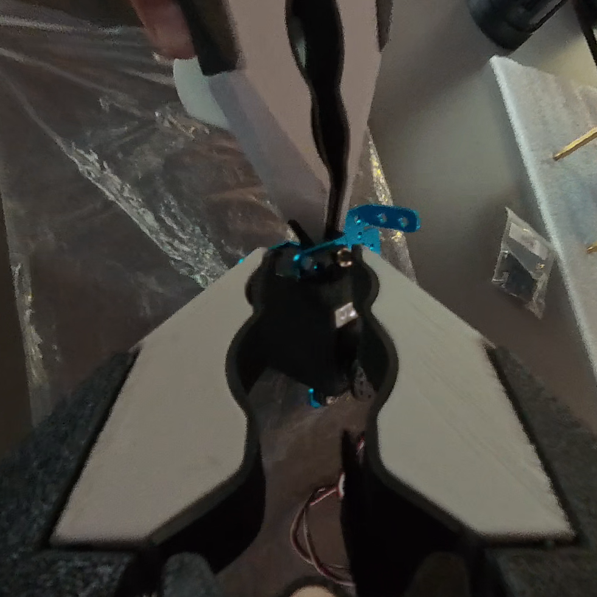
Depth comparison between the point at (238, 384) and the point at (440, 494): which is farther?
the point at (238, 384)
For this image, determine the depth of the point at (77, 244). Use mm.
178mm
Compute the depth of the point at (470, 409) in camera coordinates. Use mm.
79mm
